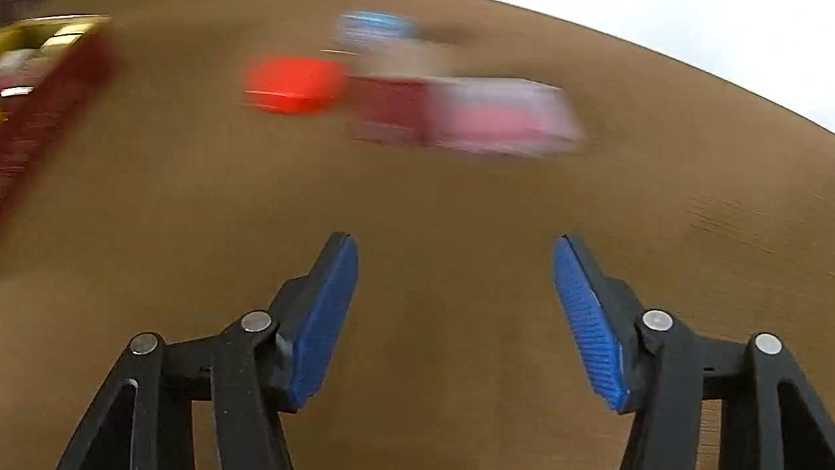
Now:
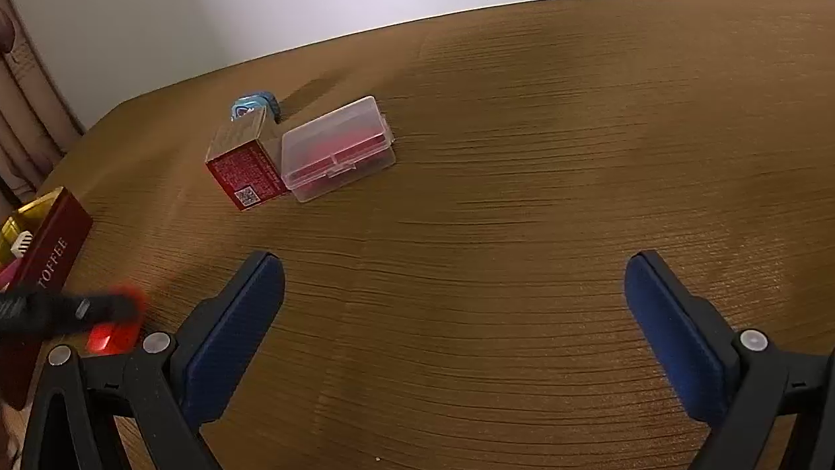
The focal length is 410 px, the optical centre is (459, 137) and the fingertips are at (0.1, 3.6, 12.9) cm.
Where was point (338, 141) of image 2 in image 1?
[508, 117]
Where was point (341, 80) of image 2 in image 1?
[471, 40]
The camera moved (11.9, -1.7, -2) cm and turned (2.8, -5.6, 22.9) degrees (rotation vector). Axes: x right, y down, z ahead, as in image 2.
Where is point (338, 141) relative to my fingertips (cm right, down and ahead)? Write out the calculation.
Match in image 1: (508, 117)
Lens distortion: small
Corrected for the turn = (508, 117) rotated by (-2.8, 5.6, -22.9) degrees = (540, 111)
Shift in x = 540 − 338 = 202 px
Pixels from centre = 540 − 459 = 81 px
Depth = (focal length × move right − pixels from centre × move ahead) ÷ shift = (410 × 11.9 − 81 × (-2)) ÷ 202 = (4879 − (-162)) ÷ 202 = 5041 ÷ 202 = 25.0 cm
Right of the camera ≈ -7.6 cm
Down from the camera ≈ 0.3 cm
From the fingertips = (right, down, depth) − fingertips = (-7.6, 0.3, 25.0) − (0.1, 3.6, 12.9) = (-7.7, -3.3, 12.1) cm
Between the fingers? no
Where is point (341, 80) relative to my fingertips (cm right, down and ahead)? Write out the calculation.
Match in image 1: (471, 40)
Lens distortion: small
Corrected for the turn = (471, 40) rotated by (-2.8, 5.6, -22.9) degrees = (475, 55)
Shift in x = 475 − 341 = 134 px
Pixels from centre = 475 − 459 = 16 px
Depth = (focal length × move right − pixels from centre × move ahead) ÷ shift = (410 × 11.9 − 16 × (-2)) ÷ 134 = (4879 − (-32)) ÷ 134 = 4911 ÷ 134 = 36.6 cm
Right of the camera ≈ -10.9 cm
Down from the camera ≈ -5.2 cm
From the fingertips = (right, down, depth) − fingertips = (-10.9, -5.2, 36.6) − (0.1, 3.6, 12.9) = (-11.0, -8.8, 23.7) cm
Between the fingers? no
